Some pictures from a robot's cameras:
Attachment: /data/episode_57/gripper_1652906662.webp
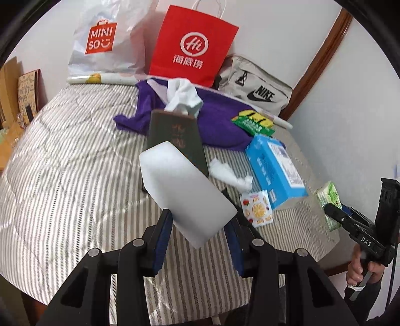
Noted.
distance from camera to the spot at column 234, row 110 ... 45 centimetres.
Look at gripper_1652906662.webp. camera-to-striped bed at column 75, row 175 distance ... 17 centimetres.
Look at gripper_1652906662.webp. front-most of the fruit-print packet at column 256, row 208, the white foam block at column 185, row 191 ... The white foam block.
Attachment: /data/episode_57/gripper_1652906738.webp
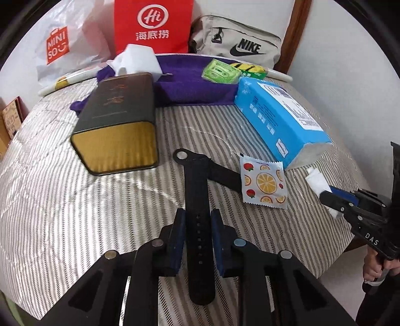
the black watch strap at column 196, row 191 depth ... 14 centimetres.
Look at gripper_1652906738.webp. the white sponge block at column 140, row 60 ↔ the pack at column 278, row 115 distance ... 23 centimetres.
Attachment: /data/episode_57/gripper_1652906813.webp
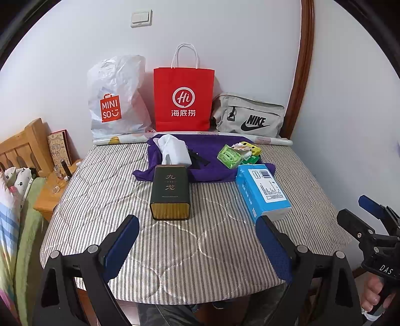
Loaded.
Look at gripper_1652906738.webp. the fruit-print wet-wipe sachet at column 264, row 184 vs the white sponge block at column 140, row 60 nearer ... The fruit-print wet-wipe sachet.
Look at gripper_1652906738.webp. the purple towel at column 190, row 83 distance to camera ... 21 centimetres.
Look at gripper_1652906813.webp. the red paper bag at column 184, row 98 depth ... 54 centimetres.
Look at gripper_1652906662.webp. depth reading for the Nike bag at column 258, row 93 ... 49 centimetres.
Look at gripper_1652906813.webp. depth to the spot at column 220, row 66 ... 56 centimetres.
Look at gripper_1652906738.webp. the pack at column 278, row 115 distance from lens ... 16 centimetres.
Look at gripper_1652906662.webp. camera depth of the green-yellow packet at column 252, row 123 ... 39 centimetres.
